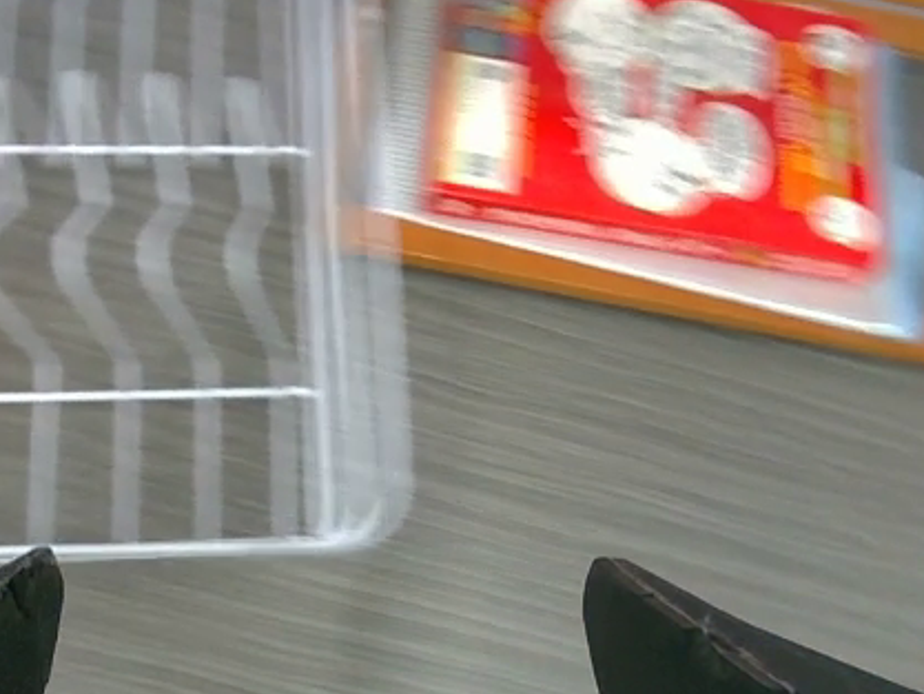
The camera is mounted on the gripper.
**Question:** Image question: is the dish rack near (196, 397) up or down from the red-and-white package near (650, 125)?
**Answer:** down

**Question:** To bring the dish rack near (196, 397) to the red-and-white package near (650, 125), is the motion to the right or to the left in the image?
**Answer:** right

